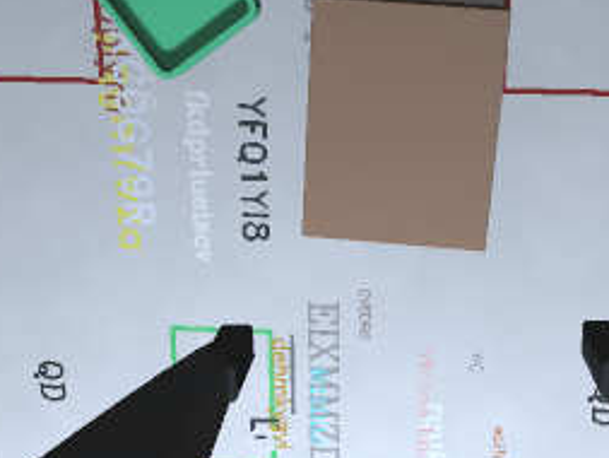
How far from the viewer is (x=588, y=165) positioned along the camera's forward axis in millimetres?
445

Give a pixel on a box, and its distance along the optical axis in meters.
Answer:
[403, 119], 0.411 meters

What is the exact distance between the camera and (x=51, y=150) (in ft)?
1.634

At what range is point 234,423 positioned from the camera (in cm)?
54.6

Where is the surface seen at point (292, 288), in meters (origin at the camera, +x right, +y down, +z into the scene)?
(-0.007, 0.038, 0.504)

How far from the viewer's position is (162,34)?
0.458 metres

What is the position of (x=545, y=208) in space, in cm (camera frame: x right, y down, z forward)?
(15.1, -1.3, 45.8)

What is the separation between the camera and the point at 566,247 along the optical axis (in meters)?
0.465

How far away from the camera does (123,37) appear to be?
46.5 centimetres

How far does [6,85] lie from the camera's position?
488 millimetres

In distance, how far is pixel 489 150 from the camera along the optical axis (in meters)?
0.409
